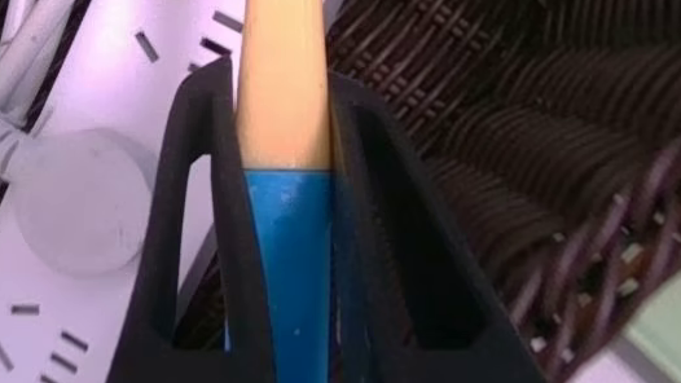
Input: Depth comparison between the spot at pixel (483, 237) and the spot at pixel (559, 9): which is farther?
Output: My answer is the spot at pixel (559, 9).
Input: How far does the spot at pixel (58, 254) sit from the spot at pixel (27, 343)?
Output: Looks like 0.032 meters.
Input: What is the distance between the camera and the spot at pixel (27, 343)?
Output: Around 0.191 meters.
